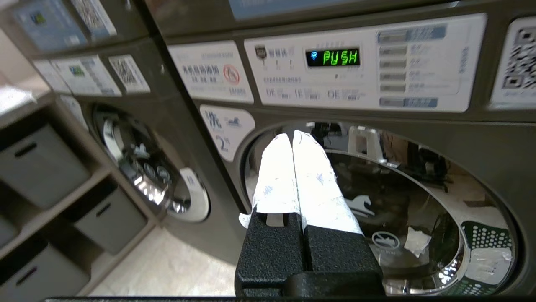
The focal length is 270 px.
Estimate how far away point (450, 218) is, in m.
0.441
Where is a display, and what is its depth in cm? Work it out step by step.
Pixel: (336, 57)
Endpoints: (306, 58), (359, 56)
Span in pixels = sqrt((359 - 306)**2 + (58 - 56)**2) = 53 px
Actual span ~ 7.0 cm
Depth = focal length * actual span / span in pixels = 270 * 7.0 / 53 = 35.7 cm
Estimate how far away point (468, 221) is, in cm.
42.4
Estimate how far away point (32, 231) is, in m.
1.146
